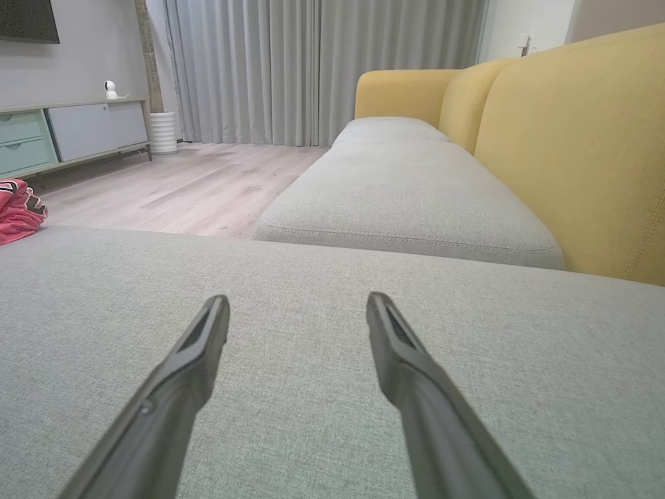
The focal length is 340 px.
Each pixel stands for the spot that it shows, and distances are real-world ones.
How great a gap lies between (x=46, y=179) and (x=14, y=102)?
52.7cm

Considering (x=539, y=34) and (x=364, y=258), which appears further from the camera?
(x=539, y=34)

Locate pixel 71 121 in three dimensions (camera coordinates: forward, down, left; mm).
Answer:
(2038, -824, 1663)

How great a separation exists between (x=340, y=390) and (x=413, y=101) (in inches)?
109.32

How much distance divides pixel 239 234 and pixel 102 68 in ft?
7.71

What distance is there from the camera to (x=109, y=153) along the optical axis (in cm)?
241.0

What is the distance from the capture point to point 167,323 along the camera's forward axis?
0.27 meters

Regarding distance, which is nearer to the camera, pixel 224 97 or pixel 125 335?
pixel 125 335

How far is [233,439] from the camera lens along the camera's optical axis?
182 mm

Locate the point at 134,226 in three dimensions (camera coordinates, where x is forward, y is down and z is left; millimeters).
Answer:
(1500, -107, 915)

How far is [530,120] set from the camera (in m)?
0.94

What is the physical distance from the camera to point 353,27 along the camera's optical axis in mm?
3301

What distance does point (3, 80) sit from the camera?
1906 mm

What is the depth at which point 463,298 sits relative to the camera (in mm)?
335

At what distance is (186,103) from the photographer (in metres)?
3.74

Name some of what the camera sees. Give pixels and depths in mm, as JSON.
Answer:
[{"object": "low cabinet", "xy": [2, 138], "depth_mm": 1641}]

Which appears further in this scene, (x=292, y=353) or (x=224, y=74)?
(x=224, y=74)

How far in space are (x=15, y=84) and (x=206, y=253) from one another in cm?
266.8
